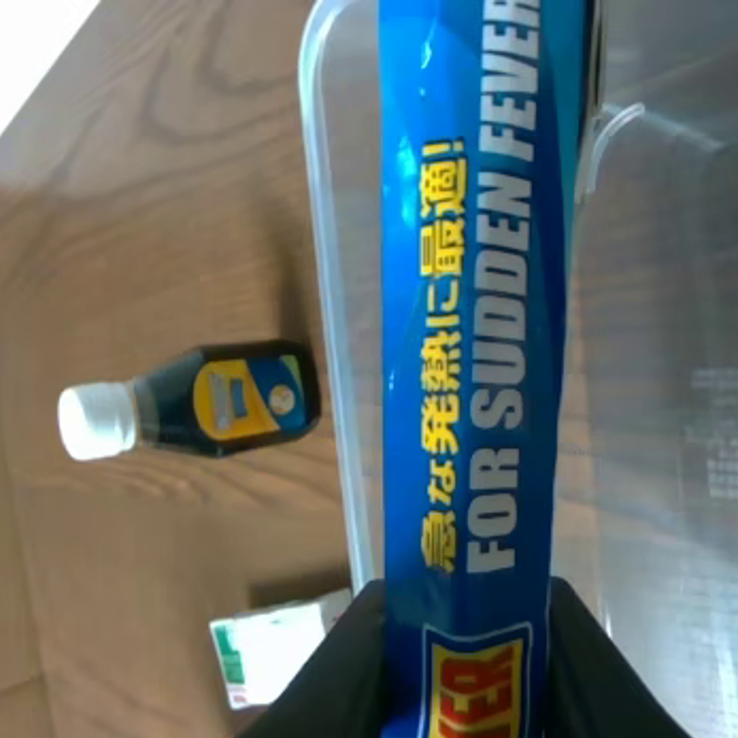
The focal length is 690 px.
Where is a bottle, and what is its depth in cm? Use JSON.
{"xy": [228, 400], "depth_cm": 31.2}
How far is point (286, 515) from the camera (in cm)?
38.5
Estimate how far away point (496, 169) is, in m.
0.06
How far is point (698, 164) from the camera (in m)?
0.20
